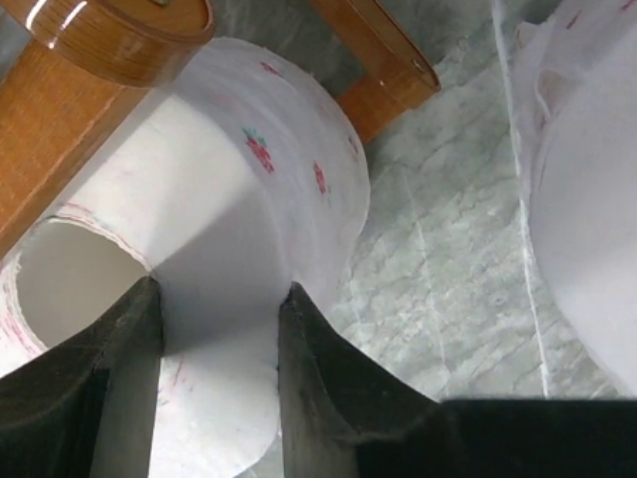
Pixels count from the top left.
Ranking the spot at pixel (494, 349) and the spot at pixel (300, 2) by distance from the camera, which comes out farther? The spot at pixel (494, 349).
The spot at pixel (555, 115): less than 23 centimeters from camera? Yep.
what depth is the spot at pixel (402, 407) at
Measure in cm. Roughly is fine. 8 centimeters.
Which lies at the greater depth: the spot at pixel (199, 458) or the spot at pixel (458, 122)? The spot at pixel (458, 122).
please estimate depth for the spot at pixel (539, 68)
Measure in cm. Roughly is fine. 13 centimeters.
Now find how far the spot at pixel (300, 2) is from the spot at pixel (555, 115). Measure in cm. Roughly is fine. 14 centimeters.
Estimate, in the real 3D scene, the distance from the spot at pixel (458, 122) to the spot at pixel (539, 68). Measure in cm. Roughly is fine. 11 centimeters.
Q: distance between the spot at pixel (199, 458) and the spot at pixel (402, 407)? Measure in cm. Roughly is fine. 9 centimeters.
